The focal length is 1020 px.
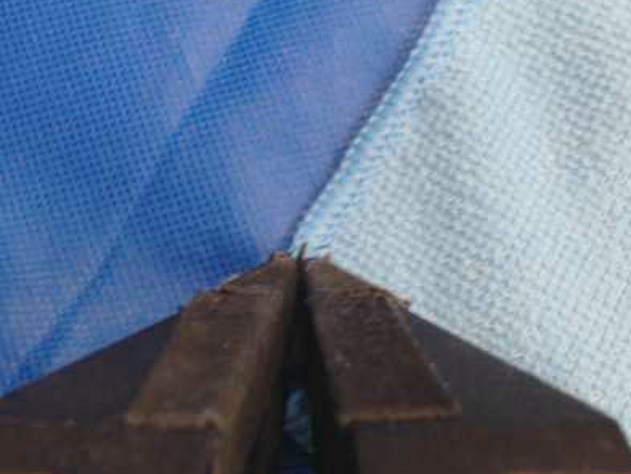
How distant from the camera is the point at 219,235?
0.152m

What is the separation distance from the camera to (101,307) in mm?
150

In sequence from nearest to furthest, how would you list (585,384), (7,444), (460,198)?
(7,444)
(585,384)
(460,198)

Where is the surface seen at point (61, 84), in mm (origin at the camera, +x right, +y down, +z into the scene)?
(-39, -24, 158)

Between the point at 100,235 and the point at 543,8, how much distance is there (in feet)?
0.257

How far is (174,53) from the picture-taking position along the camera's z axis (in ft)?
0.524

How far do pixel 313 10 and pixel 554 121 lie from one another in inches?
1.63

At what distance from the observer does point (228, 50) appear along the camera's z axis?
161mm

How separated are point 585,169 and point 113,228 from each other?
7.2 cm

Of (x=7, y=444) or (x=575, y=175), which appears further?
(x=575, y=175)

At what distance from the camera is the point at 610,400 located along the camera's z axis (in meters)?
0.119

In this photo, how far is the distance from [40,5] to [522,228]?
83mm

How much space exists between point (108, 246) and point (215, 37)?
37mm

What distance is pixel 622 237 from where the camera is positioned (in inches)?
6.01

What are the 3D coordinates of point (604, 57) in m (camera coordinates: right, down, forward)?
(0.045, -0.028, 0.161)

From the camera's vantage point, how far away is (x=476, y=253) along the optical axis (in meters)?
0.151

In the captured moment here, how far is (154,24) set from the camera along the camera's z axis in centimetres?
16.1

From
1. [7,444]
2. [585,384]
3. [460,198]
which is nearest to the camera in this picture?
[7,444]

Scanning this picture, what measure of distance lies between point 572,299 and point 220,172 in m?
0.055

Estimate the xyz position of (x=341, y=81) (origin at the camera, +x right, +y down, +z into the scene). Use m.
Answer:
(0.004, -0.024, 0.159)

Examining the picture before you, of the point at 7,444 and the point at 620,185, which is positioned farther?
the point at 620,185

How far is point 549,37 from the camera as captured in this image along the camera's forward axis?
162mm
